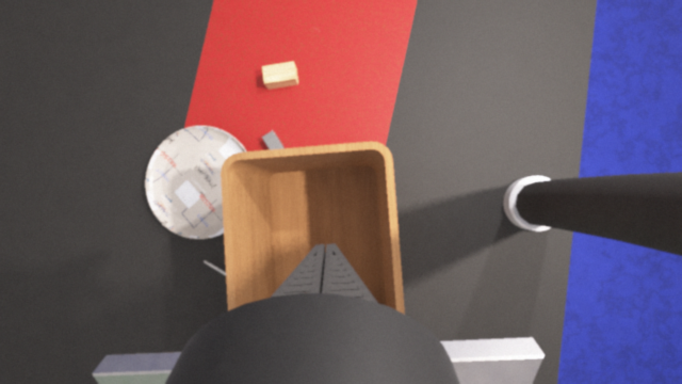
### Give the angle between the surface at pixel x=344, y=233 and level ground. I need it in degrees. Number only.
0

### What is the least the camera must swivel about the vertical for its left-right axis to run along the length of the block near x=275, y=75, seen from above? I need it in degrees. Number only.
7

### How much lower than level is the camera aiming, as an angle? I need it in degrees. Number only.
86

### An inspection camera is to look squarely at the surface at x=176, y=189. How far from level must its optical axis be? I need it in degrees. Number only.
90

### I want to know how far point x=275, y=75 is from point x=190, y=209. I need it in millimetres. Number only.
287

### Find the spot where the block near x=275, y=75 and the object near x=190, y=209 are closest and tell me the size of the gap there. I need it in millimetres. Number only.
107

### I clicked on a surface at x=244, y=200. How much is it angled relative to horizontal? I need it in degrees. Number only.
90

